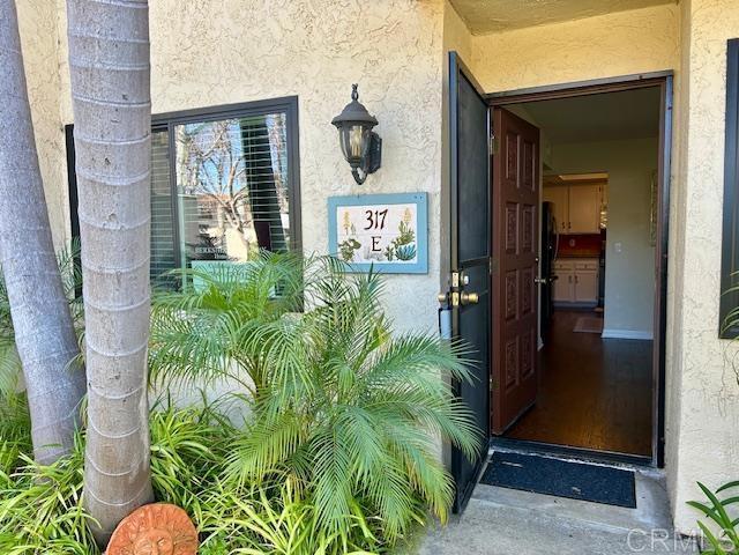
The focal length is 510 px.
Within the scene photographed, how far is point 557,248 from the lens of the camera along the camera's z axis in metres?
9.98

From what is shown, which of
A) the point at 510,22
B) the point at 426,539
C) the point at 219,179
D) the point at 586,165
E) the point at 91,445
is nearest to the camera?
the point at 91,445

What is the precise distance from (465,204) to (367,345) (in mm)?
879

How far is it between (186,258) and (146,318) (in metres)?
1.89

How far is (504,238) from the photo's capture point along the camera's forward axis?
11.3 ft

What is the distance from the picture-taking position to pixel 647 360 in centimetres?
570

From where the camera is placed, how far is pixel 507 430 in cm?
353

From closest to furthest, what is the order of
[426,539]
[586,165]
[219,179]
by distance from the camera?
[426,539] < [219,179] < [586,165]

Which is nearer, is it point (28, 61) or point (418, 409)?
point (418, 409)

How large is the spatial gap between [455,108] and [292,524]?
197 cm

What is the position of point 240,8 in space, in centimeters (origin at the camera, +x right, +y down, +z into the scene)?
(-80, -166, 315)

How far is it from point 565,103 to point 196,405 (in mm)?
4067

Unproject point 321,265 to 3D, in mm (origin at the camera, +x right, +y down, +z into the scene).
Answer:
(-279, -71, 2971)

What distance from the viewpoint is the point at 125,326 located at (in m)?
1.71

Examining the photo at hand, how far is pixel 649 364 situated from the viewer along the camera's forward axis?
544 cm

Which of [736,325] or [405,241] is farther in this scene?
[405,241]

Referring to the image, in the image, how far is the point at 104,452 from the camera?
1.87 meters

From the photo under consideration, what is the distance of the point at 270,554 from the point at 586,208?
950cm

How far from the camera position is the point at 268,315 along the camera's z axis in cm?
226

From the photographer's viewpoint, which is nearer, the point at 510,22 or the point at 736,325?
the point at 736,325

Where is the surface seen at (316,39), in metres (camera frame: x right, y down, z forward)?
(-0.30, -1.38, 2.96)

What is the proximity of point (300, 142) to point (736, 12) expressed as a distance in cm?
218

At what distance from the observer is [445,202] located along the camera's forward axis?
276 centimetres
